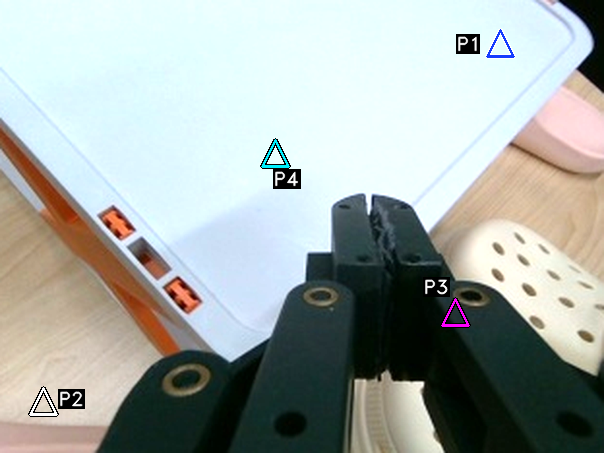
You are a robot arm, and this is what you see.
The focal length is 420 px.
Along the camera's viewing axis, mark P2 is 24.0 centimeters out.
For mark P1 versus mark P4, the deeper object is mark P1.
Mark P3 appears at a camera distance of 6.8 centimeters.
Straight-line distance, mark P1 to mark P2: 30.2 centimeters.
